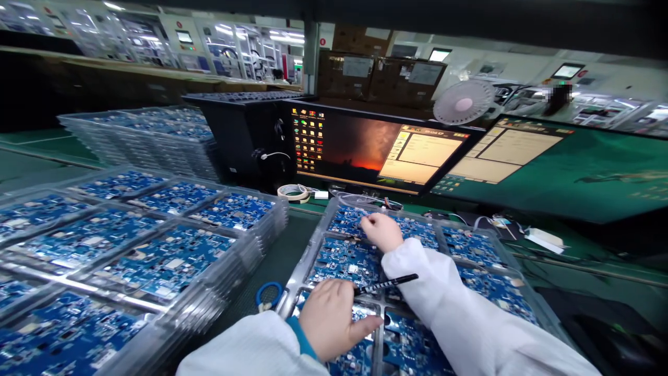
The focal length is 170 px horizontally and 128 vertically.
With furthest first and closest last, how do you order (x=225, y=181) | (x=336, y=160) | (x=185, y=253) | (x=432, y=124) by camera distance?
1. (x=225, y=181)
2. (x=336, y=160)
3. (x=432, y=124)
4. (x=185, y=253)

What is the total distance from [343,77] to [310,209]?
701 millimetres

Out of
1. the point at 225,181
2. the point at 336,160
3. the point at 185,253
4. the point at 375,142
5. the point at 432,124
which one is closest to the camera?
the point at 185,253

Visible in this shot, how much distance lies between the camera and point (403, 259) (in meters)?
0.264

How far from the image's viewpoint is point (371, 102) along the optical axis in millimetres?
725

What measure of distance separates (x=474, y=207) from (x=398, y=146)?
0.461m

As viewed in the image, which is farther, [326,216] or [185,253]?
[326,216]

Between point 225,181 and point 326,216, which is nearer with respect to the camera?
point 326,216

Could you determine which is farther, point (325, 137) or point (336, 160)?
point (336, 160)

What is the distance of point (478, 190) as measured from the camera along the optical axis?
0.510 meters

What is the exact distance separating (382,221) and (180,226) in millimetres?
394

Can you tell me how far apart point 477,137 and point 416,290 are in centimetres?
42.0

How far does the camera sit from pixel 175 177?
1.488 ft

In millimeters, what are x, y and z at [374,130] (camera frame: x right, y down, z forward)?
(82, -183, 398)

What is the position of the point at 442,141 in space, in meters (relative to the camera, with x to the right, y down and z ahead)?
(0.242, -0.145, 0.394)

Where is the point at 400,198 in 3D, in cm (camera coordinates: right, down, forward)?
(23.0, 5.3, 64.0)

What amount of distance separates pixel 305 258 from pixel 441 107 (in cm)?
49.0

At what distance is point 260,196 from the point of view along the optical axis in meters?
0.427

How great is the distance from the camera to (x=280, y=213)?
407 mm

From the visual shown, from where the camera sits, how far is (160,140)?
486 millimetres

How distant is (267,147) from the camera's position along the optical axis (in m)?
0.446

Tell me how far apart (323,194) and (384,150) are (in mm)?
286

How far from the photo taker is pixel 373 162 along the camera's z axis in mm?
476
